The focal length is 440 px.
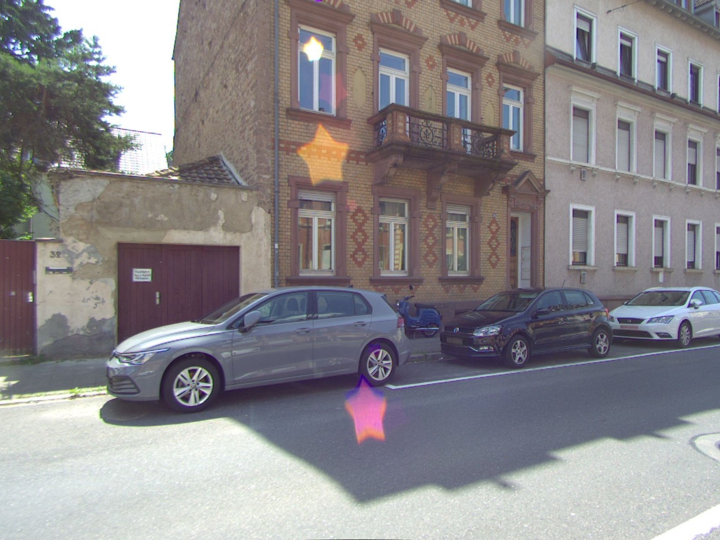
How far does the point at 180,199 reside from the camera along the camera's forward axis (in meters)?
8.95

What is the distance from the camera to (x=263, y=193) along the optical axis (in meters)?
9.78

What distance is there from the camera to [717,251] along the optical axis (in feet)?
65.2

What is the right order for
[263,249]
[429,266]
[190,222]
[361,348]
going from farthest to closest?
1. [429,266]
2. [263,249]
3. [190,222]
4. [361,348]

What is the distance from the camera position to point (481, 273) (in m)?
12.9

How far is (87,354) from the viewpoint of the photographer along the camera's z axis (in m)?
8.16

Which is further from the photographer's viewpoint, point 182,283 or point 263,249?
point 263,249

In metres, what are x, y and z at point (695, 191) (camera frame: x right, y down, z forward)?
(14.19, -3.21, 18.65)

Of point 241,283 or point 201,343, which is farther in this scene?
point 241,283

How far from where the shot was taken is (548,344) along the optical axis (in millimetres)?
8425

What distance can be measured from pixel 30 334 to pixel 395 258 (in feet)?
27.8

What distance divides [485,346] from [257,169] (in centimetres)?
592

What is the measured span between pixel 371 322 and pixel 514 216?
378 inches

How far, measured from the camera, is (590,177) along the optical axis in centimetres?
1529

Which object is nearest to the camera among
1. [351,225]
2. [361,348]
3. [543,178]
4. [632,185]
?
[361,348]

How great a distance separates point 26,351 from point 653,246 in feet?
66.3

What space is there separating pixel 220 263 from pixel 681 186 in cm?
1866

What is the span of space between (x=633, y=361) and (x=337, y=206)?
692 cm

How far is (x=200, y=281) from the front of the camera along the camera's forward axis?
9298 millimetres

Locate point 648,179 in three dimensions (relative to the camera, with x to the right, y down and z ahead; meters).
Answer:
(11.04, -3.33, 16.93)

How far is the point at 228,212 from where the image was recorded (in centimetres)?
937

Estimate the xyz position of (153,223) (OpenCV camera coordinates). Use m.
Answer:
(-4.04, -0.86, 8.69)

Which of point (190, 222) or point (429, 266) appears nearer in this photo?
point (190, 222)
